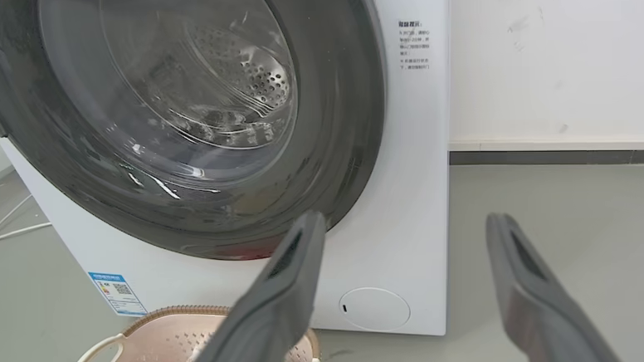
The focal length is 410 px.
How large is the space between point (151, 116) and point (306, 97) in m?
0.268

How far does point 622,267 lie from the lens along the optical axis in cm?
70.0

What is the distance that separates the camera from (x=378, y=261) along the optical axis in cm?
57.3

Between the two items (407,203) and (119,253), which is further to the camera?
(119,253)

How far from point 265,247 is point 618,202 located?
81.9cm

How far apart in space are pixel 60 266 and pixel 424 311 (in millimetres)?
870

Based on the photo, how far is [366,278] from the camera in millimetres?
597

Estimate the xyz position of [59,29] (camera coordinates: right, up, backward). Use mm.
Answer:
(-294, 171, -524)

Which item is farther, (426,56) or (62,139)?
(62,139)

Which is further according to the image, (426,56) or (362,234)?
(362,234)

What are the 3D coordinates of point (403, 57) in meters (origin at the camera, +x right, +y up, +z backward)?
(0.080, 0.122, -0.406)

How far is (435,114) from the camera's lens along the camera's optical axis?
1.400 feet

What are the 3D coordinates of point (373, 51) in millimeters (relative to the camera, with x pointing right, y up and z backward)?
(46, 116, -371)

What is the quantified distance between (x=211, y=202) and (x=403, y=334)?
1.207 ft

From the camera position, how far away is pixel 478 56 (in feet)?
3.095

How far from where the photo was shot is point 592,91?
0.901m

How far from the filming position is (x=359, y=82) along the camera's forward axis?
1.269 feet

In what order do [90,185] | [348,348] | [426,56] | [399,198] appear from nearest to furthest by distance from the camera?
[426,56] → [399,198] → [90,185] → [348,348]

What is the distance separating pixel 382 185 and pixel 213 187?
22.5 cm

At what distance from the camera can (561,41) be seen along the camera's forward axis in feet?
2.852

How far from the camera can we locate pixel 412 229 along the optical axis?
1.717 feet

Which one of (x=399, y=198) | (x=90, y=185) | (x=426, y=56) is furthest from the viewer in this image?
(x=90, y=185)

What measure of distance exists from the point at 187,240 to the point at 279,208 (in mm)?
157
